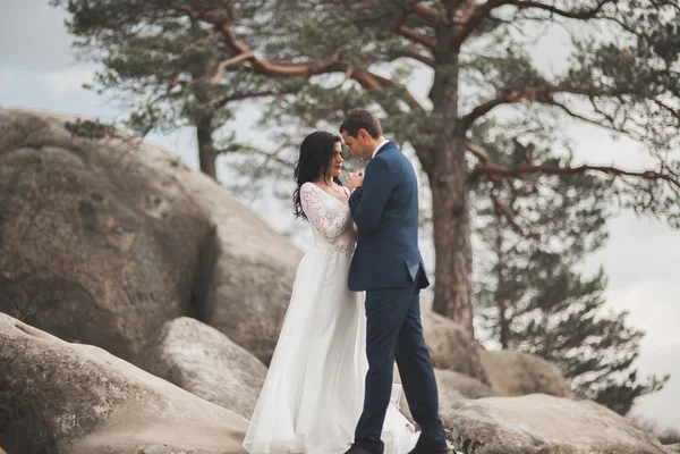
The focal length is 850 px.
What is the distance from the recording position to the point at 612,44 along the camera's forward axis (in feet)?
41.9

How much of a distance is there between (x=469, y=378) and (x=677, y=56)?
5496mm

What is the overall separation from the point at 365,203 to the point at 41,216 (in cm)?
725

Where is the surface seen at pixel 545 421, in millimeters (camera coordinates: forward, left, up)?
(7719, -1872, -1768)

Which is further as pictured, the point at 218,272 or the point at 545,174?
the point at 545,174

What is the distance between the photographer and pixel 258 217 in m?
13.0

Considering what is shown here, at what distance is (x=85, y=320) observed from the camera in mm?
11102

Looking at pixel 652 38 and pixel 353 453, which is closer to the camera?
pixel 353 453

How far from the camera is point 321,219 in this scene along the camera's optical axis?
572 centimetres

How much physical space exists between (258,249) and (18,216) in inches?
128

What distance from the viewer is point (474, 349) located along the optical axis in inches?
527

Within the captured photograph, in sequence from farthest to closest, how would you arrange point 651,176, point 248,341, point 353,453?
point 651,176 > point 248,341 > point 353,453

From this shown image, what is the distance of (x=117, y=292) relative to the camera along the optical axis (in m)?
11.3

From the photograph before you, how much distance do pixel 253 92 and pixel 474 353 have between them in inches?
223

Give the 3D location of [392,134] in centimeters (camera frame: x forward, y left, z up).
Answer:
(1338, -83, 146)

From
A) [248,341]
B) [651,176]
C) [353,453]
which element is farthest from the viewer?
[651,176]

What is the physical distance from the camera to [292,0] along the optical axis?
1534 centimetres

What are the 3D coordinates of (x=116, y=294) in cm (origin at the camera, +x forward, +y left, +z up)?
(1127, 297, -90)

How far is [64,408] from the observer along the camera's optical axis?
6.12 metres

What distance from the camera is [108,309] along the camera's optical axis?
11188 mm

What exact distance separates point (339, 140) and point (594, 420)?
4.03m

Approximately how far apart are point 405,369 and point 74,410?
95.6 inches

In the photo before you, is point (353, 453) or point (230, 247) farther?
point (230, 247)
